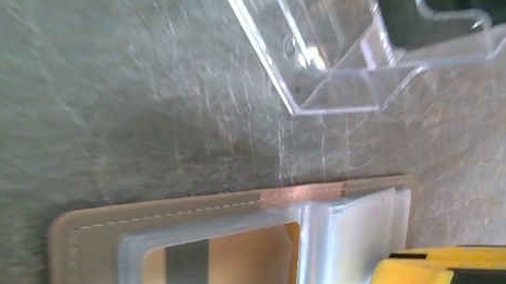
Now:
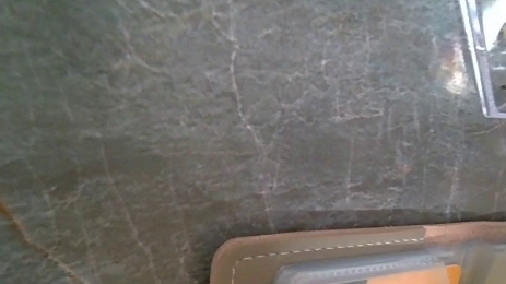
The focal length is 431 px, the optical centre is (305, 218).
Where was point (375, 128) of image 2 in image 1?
[194, 105]
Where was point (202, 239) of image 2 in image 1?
[36, 216]
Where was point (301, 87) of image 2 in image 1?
[113, 71]
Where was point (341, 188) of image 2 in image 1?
[171, 161]
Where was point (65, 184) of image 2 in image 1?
out of view
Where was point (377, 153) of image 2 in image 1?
[201, 127]
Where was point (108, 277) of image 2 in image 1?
out of view
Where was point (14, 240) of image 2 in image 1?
out of view
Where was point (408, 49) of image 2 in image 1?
[212, 35]
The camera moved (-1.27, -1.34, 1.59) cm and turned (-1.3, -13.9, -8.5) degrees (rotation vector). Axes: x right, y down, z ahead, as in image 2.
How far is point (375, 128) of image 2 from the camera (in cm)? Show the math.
Same point in image 1: (194, 105)
Lens distortion: small
Without the rotation = (194, 105) rotated by (1.3, 13.9, 8.5) degrees = (318, 90)
Parallax in x = 318 - 375 = -57 px
Pixels from centre = 318 - 305 = 13 px
Depth = (focal length · move right - pixels from centre · move ahead) / parallax = (431 · (-1.27) - 13 · 1.59) / (-57) = (-547.37 - 20.67) / (-57) = -568.04 / (-57) = 10.0 cm
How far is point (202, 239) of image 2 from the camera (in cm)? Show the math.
Same point in image 1: (36, 216)
Lens distortion: small
Without the rotation = (36, 216) rotated by (1.3, 13.9, 8.5) degrees = (167, 179)
Parallax in y = 179 - 239 = -60 px
Pixels from centre = 179 - 218 = -39 px
Depth = (focal length · move down - pixels from centre · move ahead) / parallax = (431 · (-1.34) - (-39) · 1.59) / (-60) = (-577.54 - (-62.01)) / (-60) = -515.53 / (-60) = 8.6 cm
